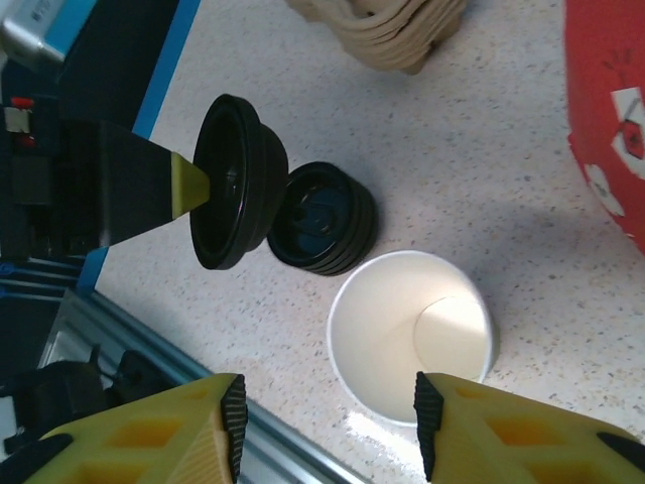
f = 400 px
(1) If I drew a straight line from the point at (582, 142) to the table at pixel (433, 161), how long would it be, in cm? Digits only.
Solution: 12.6
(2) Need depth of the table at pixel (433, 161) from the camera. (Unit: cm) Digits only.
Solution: 33.3
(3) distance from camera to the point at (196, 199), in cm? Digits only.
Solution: 22.1
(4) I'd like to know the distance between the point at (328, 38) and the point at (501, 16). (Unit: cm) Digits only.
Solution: 18.3
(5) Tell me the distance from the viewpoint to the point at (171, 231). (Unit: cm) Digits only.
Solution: 50.9
